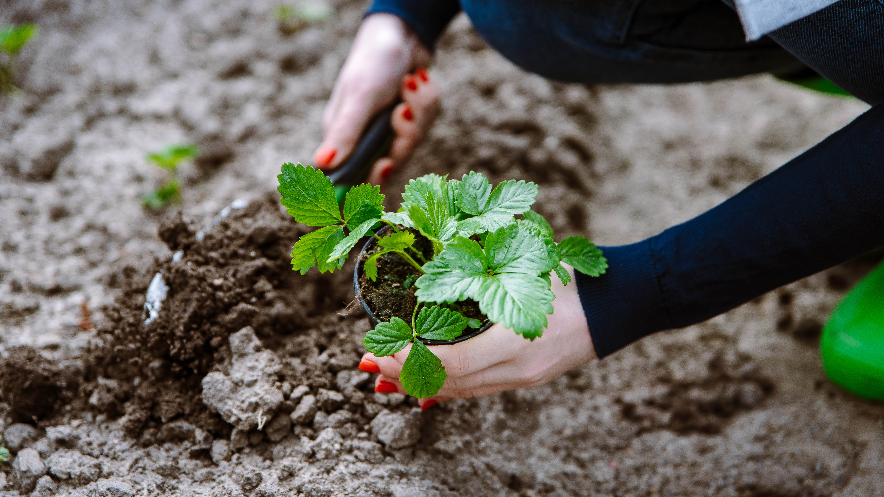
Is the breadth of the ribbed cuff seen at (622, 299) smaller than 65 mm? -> No
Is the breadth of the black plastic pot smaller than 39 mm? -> No
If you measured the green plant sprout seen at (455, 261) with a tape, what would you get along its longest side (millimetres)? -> 220 mm
